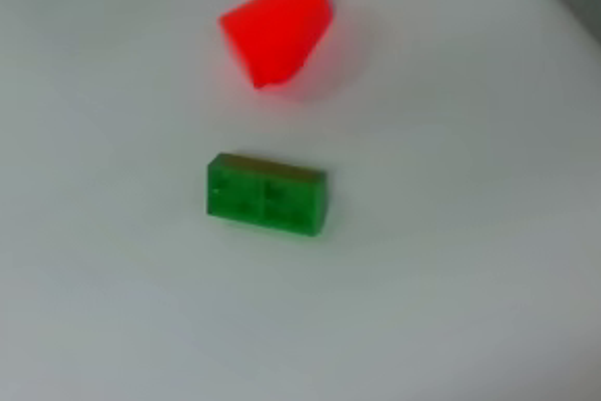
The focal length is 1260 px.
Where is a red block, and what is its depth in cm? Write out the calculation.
Location: (277, 25)
Edge pixels: (237, 59), (332, 6)
Size in pixels = √((332 - 237)² + (59 - 6)²) = 109 px
Real size ≈ 3.3 cm
Depth = focal length · real size / size in pixels = 1260 · 3.3 / 109 = 38.1 cm
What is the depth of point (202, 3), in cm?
39.1
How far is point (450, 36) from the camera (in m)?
0.364
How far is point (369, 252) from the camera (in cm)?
33.5
